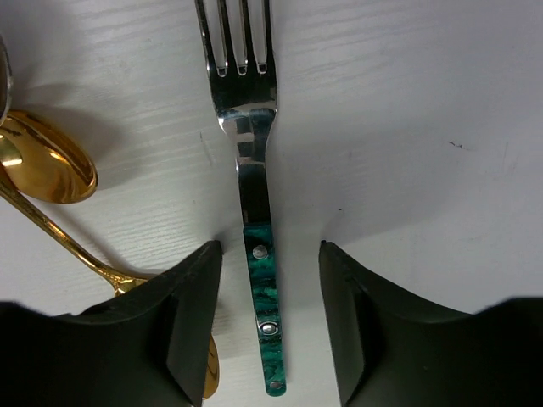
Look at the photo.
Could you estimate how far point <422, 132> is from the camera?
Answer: 13 centimetres or so.
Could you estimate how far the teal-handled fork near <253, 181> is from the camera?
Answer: 13 centimetres or so.
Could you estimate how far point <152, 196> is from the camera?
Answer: 14 centimetres or so.
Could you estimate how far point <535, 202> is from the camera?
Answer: 14 centimetres or so.
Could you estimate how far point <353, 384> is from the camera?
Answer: 8 centimetres or so.
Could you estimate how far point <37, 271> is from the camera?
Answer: 15 centimetres or so.
